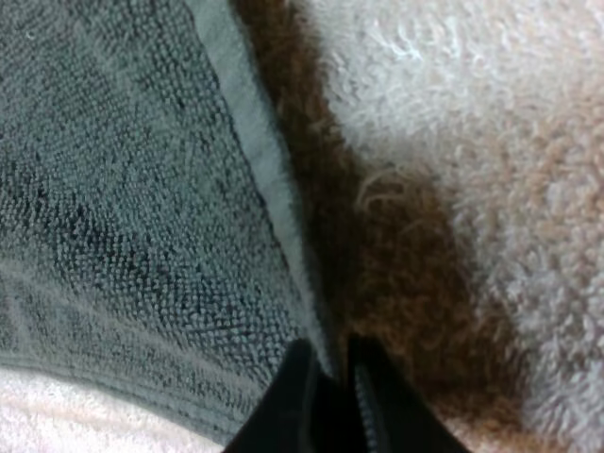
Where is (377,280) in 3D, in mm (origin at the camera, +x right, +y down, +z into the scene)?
(16, 11, 134)

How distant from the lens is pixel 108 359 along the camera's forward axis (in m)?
0.190

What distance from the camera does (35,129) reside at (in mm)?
166

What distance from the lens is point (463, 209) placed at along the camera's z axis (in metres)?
0.119

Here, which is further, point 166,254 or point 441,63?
point 166,254

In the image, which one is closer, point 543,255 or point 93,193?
point 543,255

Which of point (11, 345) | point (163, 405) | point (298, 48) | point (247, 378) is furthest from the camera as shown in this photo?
point (11, 345)

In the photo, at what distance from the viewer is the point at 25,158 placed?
17.2cm

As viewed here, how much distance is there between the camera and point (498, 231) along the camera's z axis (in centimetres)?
11.7

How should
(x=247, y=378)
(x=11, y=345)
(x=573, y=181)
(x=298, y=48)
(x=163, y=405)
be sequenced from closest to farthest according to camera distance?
(x=573, y=181), (x=298, y=48), (x=247, y=378), (x=163, y=405), (x=11, y=345)

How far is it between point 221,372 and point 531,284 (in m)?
0.084

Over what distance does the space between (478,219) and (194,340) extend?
0.083 m

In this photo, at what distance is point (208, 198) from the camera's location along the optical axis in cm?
14.0

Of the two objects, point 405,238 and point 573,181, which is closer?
point 573,181

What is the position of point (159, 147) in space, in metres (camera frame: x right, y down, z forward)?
(-0.037, -0.022, 0.144)

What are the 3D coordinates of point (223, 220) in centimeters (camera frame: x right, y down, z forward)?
(-2.1, -0.4, 13.9)

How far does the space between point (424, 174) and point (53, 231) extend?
0.384 feet

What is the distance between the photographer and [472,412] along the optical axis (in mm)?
133

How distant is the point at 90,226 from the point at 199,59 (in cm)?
6.5

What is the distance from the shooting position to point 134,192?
0.153m

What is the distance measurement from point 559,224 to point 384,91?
43 mm

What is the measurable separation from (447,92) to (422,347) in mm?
58

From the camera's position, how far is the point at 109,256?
166 millimetres
